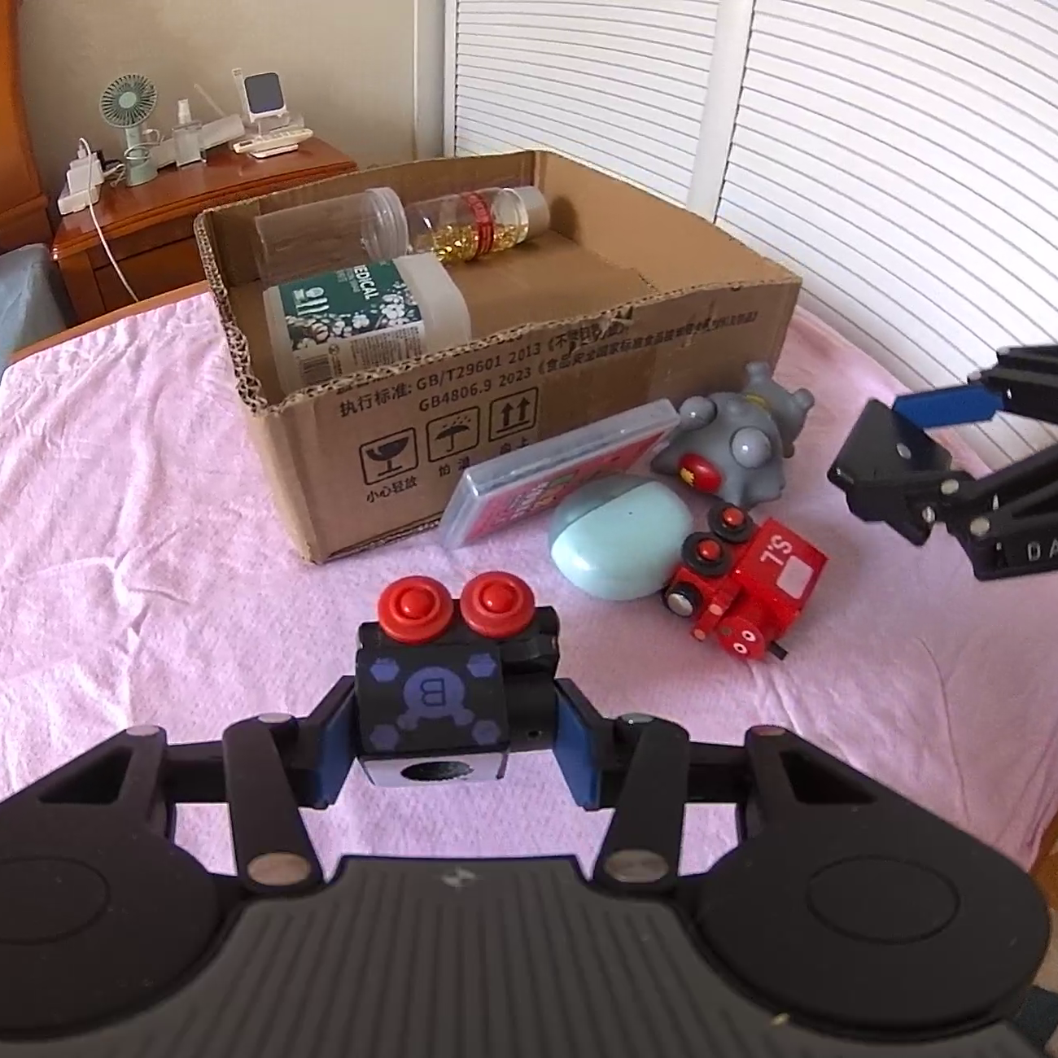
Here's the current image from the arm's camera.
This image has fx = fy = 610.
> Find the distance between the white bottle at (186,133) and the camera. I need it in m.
About 0.794 m
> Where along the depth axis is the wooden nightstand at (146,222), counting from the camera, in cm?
About 69.3 cm
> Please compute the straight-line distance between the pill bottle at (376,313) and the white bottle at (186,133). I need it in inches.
About 37.0 in
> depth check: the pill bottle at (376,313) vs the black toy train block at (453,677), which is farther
The pill bottle
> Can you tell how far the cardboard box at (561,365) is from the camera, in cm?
About 20.9 cm
